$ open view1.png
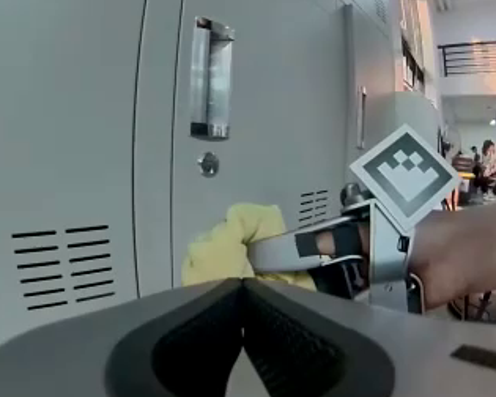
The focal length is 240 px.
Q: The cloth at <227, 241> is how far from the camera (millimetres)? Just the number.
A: 195
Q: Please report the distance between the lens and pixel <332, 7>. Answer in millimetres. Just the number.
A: 299
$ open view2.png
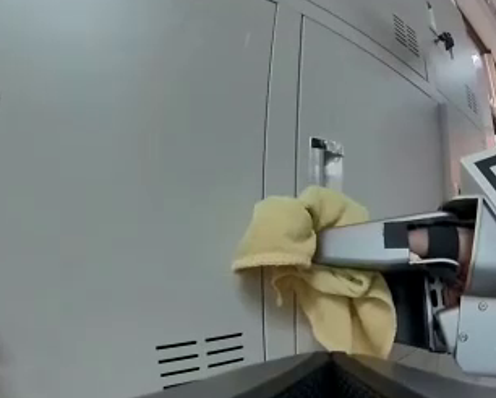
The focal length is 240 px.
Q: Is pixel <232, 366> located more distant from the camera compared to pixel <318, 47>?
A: No.
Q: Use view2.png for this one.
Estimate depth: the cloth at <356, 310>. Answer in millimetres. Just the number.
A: 164
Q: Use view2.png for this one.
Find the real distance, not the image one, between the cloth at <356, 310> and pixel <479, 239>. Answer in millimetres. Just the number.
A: 107
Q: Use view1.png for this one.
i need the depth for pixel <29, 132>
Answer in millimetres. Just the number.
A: 111
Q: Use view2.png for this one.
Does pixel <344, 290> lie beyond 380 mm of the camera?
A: No.
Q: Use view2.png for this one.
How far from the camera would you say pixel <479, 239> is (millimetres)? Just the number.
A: 95
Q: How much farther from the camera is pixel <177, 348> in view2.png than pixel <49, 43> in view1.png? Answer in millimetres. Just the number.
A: 61
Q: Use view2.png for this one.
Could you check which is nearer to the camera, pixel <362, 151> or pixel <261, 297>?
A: pixel <261, 297>
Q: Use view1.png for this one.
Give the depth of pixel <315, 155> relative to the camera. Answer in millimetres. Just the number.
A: 314
